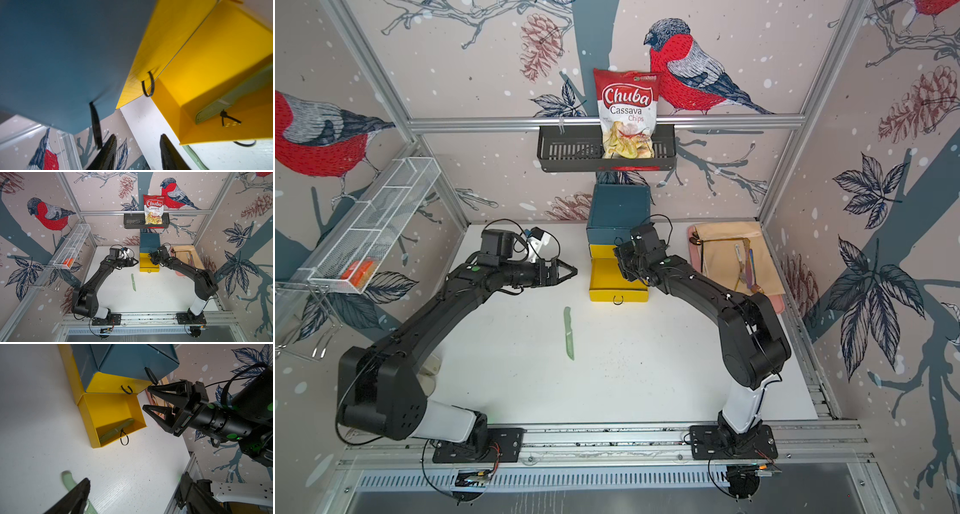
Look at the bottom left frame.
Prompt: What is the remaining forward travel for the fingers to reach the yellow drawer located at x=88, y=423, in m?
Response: 0.158 meters in the pointing direction.

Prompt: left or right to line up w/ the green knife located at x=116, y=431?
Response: Left, that's it.

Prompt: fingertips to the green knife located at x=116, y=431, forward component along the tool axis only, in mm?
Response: I'd say 215 millimeters.

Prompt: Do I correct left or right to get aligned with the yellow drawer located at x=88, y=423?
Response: Easy: left.

